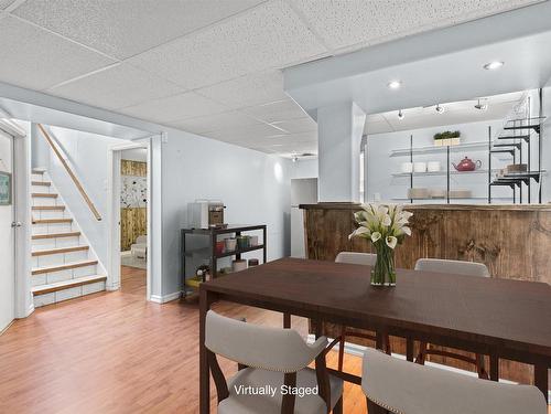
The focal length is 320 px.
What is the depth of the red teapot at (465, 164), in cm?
424.6
